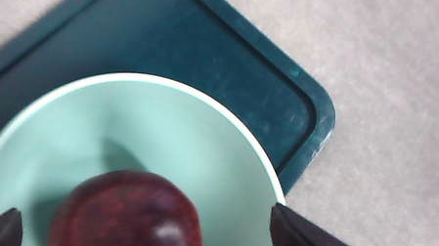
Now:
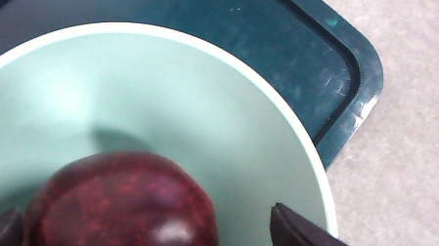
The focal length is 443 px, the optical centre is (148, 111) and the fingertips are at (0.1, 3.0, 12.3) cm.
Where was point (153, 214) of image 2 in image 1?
[154, 216]
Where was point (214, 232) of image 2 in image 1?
[199, 232]
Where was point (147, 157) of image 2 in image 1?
[147, 175]
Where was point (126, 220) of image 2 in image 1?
[135, 219]
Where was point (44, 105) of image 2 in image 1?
[66, 136]
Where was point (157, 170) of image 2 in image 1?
[156, 184]
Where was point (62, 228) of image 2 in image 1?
[87, 225]
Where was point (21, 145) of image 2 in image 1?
[48, 164]
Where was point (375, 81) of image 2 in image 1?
[329, 121]
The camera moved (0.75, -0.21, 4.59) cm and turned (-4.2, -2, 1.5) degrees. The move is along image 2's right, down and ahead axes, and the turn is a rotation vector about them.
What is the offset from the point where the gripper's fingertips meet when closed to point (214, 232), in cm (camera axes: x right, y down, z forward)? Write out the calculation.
Same point in image 1: (199, 232)
Lens distortion: small
Corrected for the turn = (199, 232) rotated by (4.2, 2, -1.5) degrees = (216, 197)
Disparity in y = 197 − 232 = -35 px
Pixels from centre = 197 − 111 = 86 px
Depth = (focal length × move down − pixels from centre × move ahead) / disparity = (443 × (-0.21) − 86 × 4.59) / (-35) = (-93.03 − 394.74) / (-35) = -487.77 / (-35) = 13.9 cm
Right of the camera = (x − centre x) × depth / focal length = (214 − 148) × 13.9 / 443 = 2.1 cm
Down from the camera = (y − centre y) × depth / focal length = (232 − 111) × 13.9 / 443 = 3.8 cm
From the fingertips = (right, down, depth) − fingertips = (2.1, 3.8, 13.9) − (0.1, 3.0, 12.3) = (2.0, 0.8, 1.6) cm
Would the fingertips close on that exact spot? maybe
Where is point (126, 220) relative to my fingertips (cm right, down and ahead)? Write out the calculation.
Same point in image 1: (135, 219)
Lens distortion: small
Corrected for the turn = (135, 219) rotated by (4.2, 2, -1.5) degrees = (153, 185)
Disparity in y = 185 − 220 = -35 px
Pixels from centre = 185 − 111 = 74 px
Depth = (focal length × move down − pixels from centre × move ahead) / disparity = (443 × (-0.21) − 74 × 4.59) / (-35) = (-93.03 − 339.66) / (-35) = -432.69 / (-35) = 12.4 cm
Right of the camera = (x − centre x) × depth / focal length = (126 − 148) × 12.4 / 443 = -0.6 cm
Down from the camera = (y − centre y) × depth / focal length = (220 − 111) × 12.4 / 443 = 3.1 cm
From the fingertips = (right, down, depth) − fingertips = (-0.6, 3.1, 12.4) − (0.1, 3.0, 12.3) = (-0.7, 0.1, 0.1) cm
Would the fingertips close on that exact spot? yes
